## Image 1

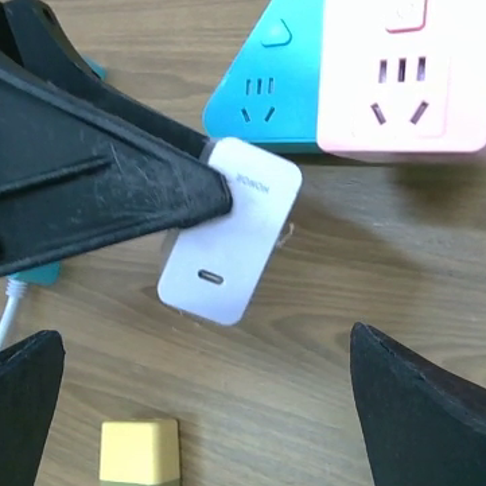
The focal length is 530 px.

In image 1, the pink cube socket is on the right.
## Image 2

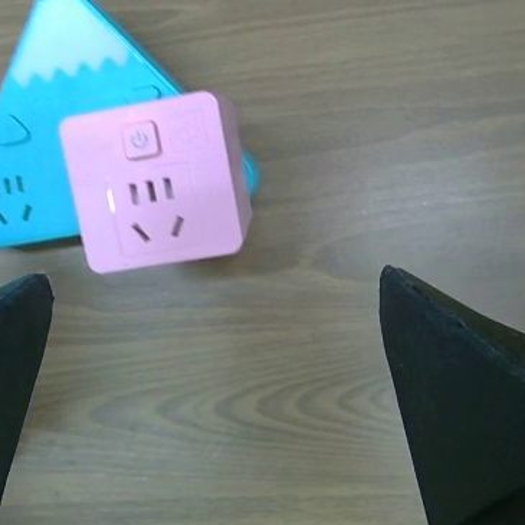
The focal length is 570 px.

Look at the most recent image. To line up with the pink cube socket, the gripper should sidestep left.
